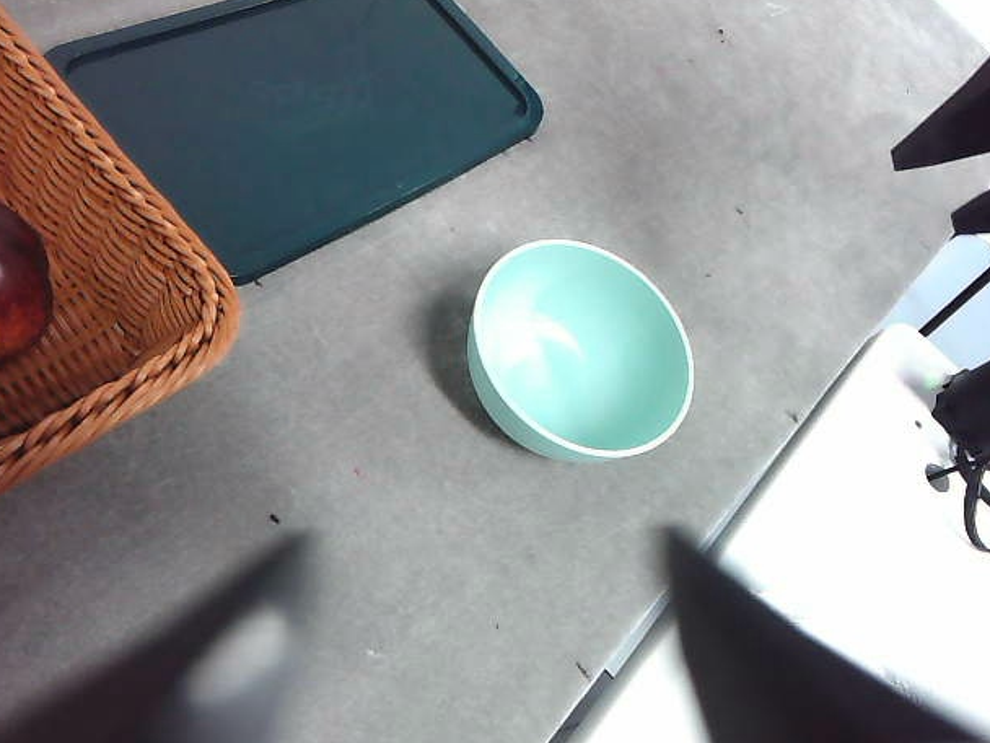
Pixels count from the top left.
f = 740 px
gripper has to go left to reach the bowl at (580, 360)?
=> No
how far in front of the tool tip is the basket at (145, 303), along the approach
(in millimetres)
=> 204 millimetres forward.
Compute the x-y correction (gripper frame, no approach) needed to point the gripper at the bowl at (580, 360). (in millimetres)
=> It's 54 millimetres to the right and 74 millimetres down in the gripper's frame.
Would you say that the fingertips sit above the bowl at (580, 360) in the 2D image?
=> No.
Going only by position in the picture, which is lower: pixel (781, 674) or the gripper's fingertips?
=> Pixel (781, 674) is lower in the picture.
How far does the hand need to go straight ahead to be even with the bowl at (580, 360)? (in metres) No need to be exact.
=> That'd be 0.30 metres.
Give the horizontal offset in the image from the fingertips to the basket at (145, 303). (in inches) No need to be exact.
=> Estimate: 6 inches to the left.
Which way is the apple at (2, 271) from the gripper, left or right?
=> Left.
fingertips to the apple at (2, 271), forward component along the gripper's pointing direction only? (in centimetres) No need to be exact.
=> 16 centimetres or so.
